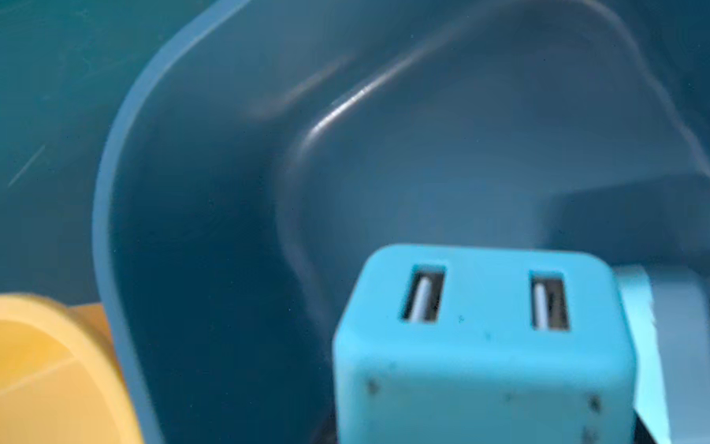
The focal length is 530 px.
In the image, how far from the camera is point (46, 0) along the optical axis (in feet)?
0.833

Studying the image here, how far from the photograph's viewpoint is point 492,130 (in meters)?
0.167

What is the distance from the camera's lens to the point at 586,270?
77 mm

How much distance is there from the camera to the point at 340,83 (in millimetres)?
182

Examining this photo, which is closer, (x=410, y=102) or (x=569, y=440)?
(x=569, y=440)

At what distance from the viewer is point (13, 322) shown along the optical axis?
0.535 ft

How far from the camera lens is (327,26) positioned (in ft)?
0.514

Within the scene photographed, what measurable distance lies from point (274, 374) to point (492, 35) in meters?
0.120

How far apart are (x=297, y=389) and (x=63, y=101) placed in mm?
159

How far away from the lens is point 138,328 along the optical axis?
14.9 centimetres

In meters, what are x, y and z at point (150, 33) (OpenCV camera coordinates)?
(-0.082, -0.074, 0.230)

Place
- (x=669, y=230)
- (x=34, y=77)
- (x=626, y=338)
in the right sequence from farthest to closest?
1. (x=34, y=77)
2. (x=669, y=230)
3. (x=626, y=338)

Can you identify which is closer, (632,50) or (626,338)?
(626,338)

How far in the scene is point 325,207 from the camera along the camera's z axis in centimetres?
19.2

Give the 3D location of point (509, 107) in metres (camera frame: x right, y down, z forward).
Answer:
(0.051, -0.035, 0.164)

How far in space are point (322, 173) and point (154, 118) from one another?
0.059 metres

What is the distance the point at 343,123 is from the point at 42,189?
139mm

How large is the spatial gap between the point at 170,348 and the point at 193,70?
68mm

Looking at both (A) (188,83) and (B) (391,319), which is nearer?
(B) (391,319)

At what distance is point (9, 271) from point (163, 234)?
13.0 cm

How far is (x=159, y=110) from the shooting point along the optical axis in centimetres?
15.3

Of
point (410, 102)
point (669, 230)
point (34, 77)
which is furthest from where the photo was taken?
point (34, 77)

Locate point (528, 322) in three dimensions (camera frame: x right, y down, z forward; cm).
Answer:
(2.4, 1.2, 7.1)
